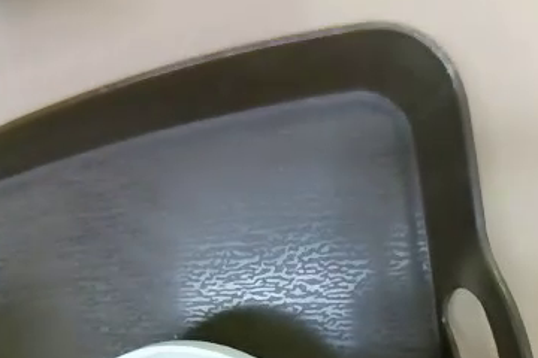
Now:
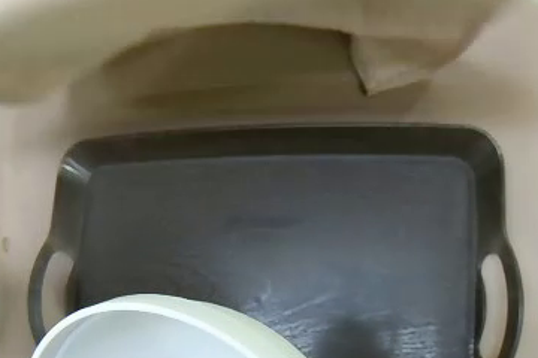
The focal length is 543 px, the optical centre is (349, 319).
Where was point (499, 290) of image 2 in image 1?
[488, 352]
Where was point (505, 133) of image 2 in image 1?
[461, 22]
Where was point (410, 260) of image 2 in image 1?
[306, 315]
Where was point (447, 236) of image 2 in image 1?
[371, 256]
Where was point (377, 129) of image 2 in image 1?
[188, 72]
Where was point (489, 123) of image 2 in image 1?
[424, 7]
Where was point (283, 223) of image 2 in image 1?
[80, 282]
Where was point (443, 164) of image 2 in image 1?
[341, 110]
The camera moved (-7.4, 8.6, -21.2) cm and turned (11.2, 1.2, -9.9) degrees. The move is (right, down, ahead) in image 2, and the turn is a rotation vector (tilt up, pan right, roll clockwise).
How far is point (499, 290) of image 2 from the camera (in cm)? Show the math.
Same point in image 1: (488, 352)
Lens distortion: small
Without the rotation = (488, 352) rotated by (-11.2, -1.2, 9.9) degrees = (463, 484)
Parallax in y = 484 − 290 = 194 px
Pixels from centre = 484 − 319 = 165 px
Depth = (focal length × move down − pixels from centre × move ahead) / parallax = (543 × 8.6 − 165 × (-21.2)) / 194 = (4669.8 − (-3498)) / 194 = 8167.8 / 194 = 42.1 cm
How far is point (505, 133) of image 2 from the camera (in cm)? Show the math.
Same point in image 1: (461, 22)
Lens distortion: too large to triangulate
Depth ≈ 42.8 cm
